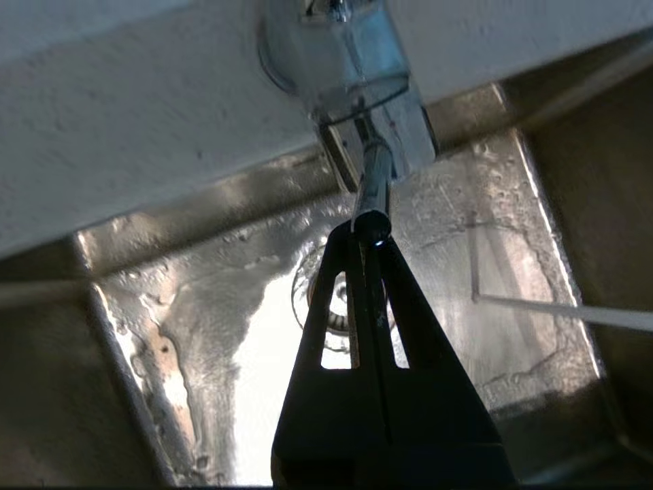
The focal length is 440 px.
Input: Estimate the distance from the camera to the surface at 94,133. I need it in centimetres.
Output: 23.1 cm
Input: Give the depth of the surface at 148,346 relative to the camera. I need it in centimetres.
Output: 44.6 cm
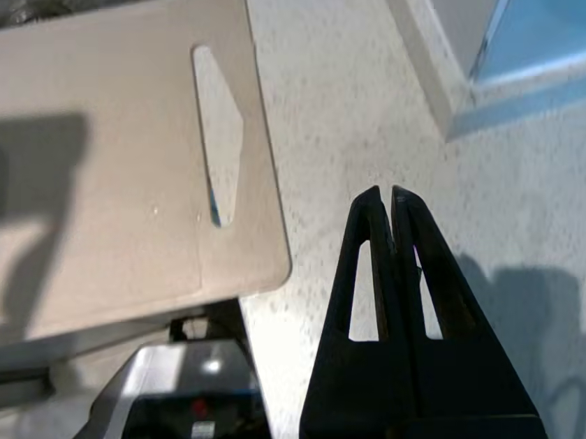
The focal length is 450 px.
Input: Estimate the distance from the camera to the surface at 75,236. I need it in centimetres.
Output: 35.5 cm
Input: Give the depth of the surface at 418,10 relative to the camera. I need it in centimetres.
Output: 33.8 cm
